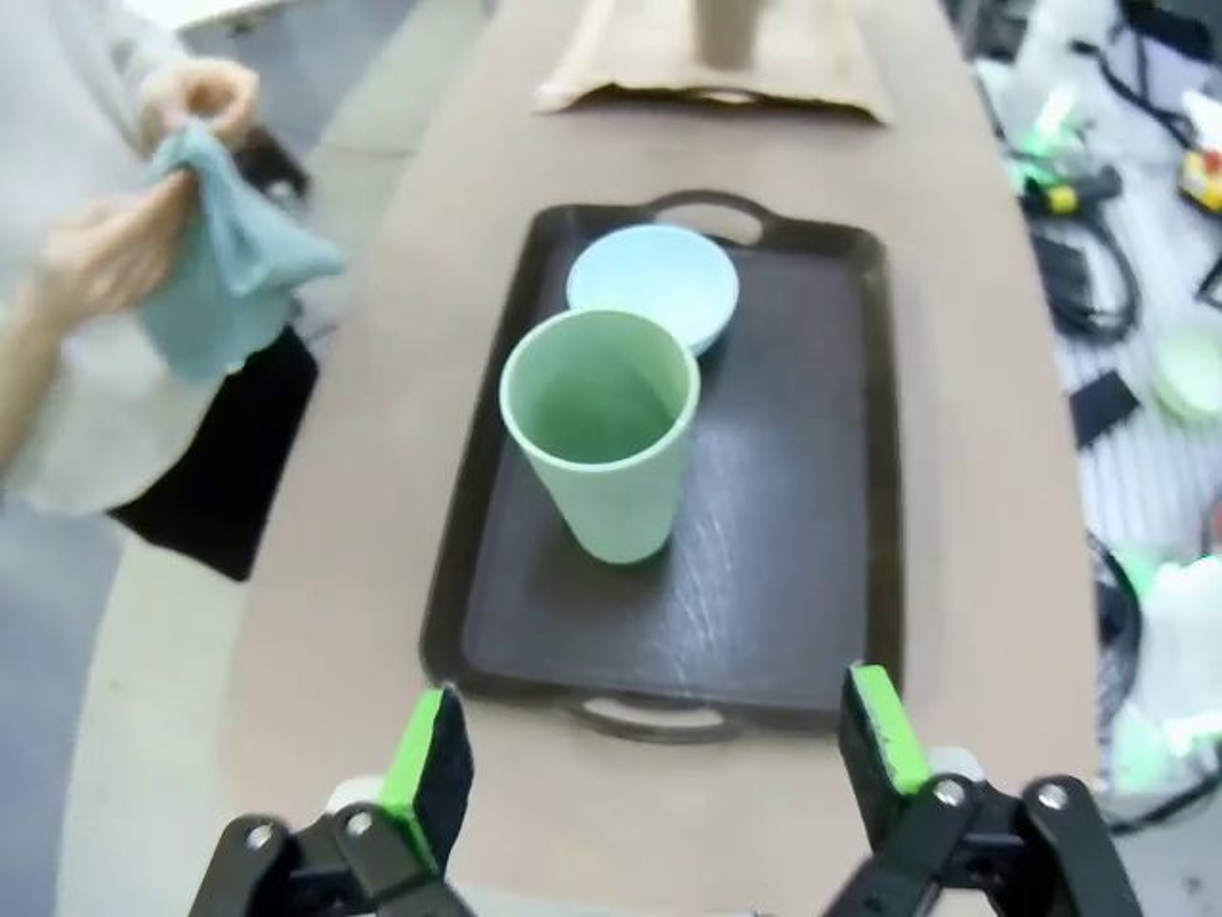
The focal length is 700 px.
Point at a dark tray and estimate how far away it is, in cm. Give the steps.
Pixel: (783, 575)
Opposite edges: (472, 423), (900, 492)
Size in pixels = √((900 - 472)² + (492 - 423)²) = 434 px
Real size ≈ 28.4 cm
Depth = focal length × real size / size in pixels = 700 × 28.4 / 434 = 45.8 cm
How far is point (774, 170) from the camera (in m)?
0.58
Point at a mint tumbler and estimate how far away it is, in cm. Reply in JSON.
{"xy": [598, 430], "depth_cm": 39.3}
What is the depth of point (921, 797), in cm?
8.8
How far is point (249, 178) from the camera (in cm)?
171.7
